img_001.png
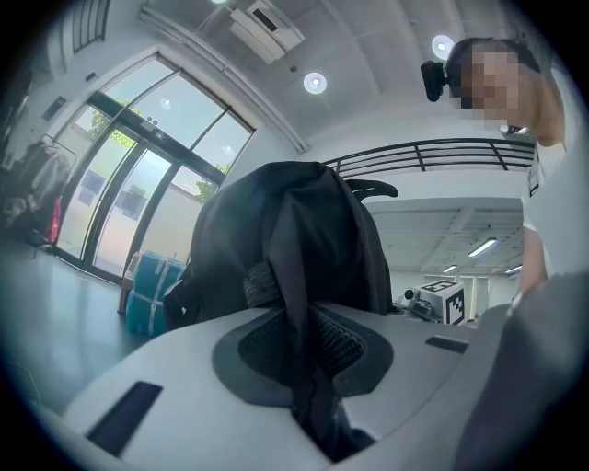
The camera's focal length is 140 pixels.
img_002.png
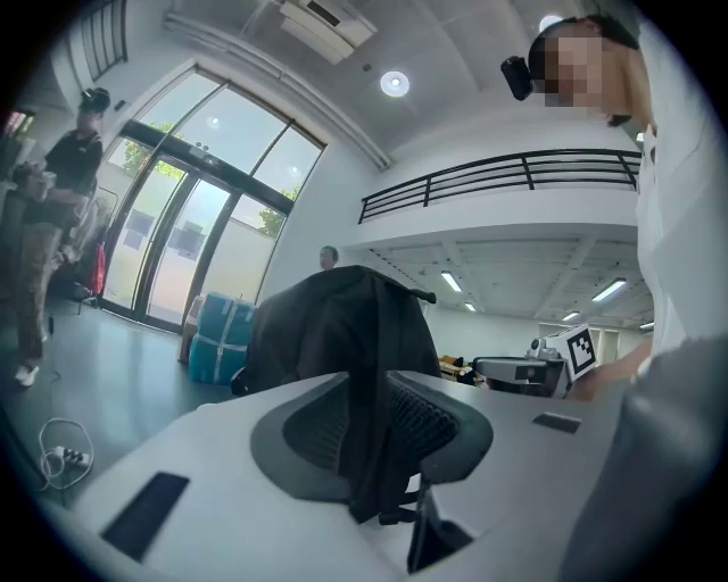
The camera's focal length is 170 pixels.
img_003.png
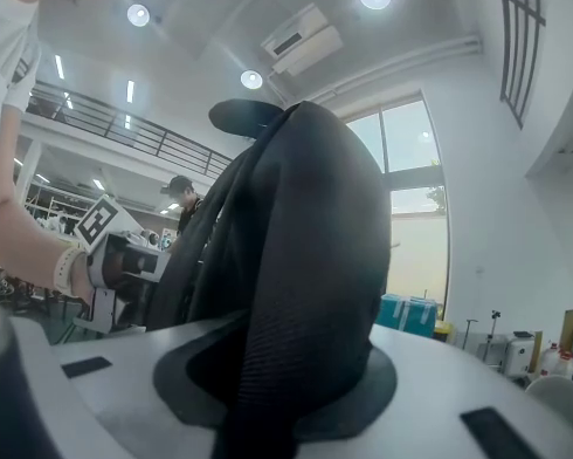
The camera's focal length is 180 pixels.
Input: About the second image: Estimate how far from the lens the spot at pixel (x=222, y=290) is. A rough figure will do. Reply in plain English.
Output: Close to 2.2 meters.
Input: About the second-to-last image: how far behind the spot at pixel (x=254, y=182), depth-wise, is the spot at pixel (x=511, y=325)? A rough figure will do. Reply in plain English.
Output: About 1.8 meters further away.
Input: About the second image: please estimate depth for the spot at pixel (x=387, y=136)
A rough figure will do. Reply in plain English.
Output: It's roughly 3.3 meters from the lens.
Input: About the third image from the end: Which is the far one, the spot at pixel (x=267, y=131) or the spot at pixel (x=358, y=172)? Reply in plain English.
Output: The spot at pixel (x=267, y=131), I'd say.
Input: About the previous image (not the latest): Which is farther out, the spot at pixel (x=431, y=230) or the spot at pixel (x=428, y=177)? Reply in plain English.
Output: That's the spot at pixel (x=428, y=177).
